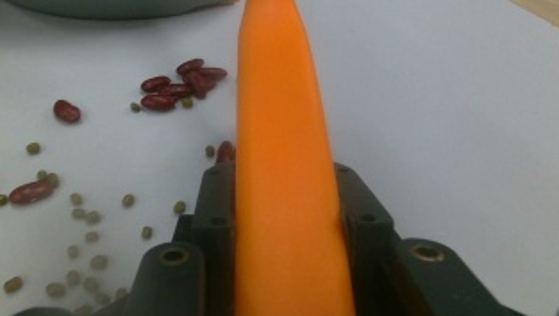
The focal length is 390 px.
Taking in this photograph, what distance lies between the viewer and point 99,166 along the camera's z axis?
15.7 centimetres

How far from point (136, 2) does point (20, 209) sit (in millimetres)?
130

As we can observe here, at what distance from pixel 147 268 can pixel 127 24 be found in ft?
0.64

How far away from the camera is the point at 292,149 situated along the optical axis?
0.09 m

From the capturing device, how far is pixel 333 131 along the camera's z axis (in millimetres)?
193

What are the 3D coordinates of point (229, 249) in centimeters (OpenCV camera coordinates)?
(-1.0, 1.8, 7.6)

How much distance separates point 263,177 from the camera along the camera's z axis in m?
0.09

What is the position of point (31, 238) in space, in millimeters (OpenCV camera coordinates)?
(-91, 29, 132)

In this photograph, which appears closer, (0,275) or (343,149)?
(0,275)

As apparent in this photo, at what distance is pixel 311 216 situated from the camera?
8.1cm

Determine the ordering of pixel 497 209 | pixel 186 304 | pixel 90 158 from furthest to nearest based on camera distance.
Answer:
pixel 497 209 > pixel 90 158 > pixel 186 304

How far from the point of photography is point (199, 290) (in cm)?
6.0

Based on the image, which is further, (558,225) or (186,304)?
(558,225)

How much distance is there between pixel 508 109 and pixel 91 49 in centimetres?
22.9

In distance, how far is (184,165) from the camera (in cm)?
16.5

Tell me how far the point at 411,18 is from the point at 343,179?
21.1cm

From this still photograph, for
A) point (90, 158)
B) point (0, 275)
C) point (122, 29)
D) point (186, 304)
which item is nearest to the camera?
point (186, 304)

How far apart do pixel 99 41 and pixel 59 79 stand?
0.04m

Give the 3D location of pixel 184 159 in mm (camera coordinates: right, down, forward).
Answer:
(-42, 1, 167)

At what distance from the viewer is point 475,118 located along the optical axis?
21.7 cm

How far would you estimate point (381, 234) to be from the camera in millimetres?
78

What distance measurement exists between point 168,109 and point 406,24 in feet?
0.56

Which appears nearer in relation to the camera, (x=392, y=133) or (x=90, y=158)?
(x=90, y=158)
